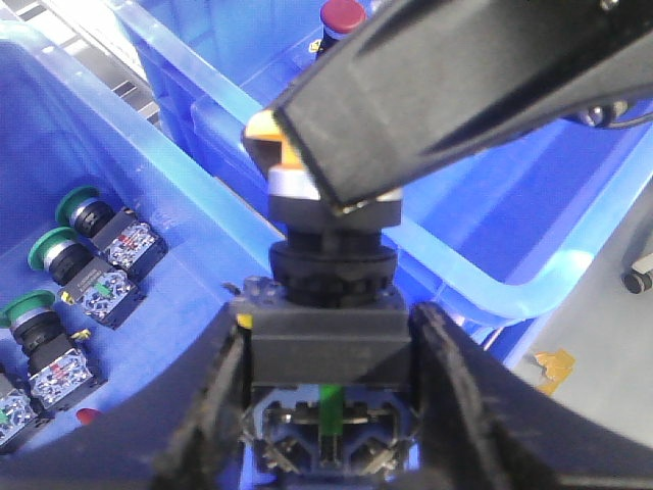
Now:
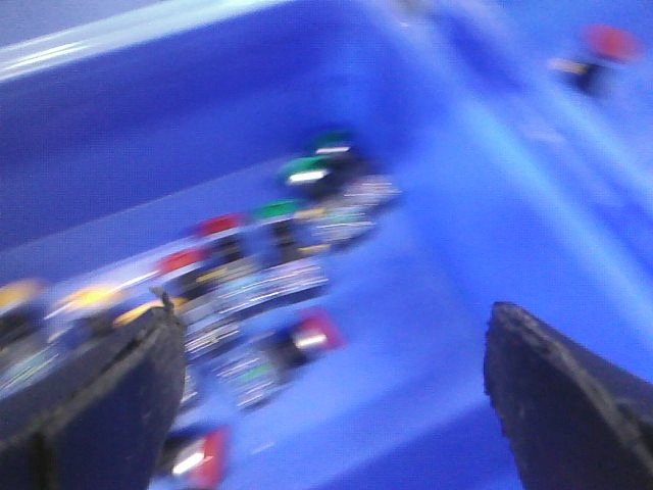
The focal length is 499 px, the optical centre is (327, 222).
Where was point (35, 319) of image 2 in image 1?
out of view
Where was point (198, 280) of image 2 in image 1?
out of view
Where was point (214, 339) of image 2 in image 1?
out of view
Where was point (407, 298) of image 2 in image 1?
hidden
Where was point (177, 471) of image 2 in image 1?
out of view
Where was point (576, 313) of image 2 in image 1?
hidden
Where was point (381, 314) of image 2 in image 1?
hidden
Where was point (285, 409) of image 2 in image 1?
out of view
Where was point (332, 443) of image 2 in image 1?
out of view
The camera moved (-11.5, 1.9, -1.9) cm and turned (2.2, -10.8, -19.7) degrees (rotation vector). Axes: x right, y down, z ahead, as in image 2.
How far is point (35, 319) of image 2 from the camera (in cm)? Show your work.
Same point in image 1: out of view, so can't triangulate
Estimated depth ≈ 34.6 cm
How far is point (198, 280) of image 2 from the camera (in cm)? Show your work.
Same point in image 1: out of view, so can't triangulate
Estimated depth ≈ 35.9 cm
